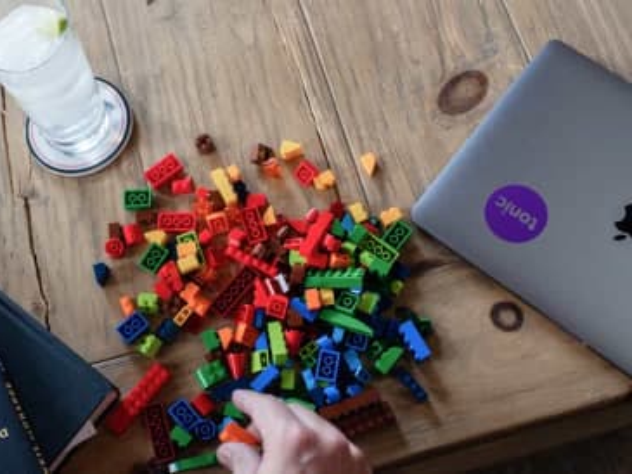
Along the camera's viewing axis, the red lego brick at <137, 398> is 99 centimeters out.
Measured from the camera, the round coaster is 107 centimeters away.
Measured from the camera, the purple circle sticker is 98 centimeters away.
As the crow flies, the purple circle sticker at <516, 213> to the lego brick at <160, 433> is 33 centimeters.
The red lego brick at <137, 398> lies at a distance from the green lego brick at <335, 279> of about 18 centimeters.
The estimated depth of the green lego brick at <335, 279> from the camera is 100 centimeters.
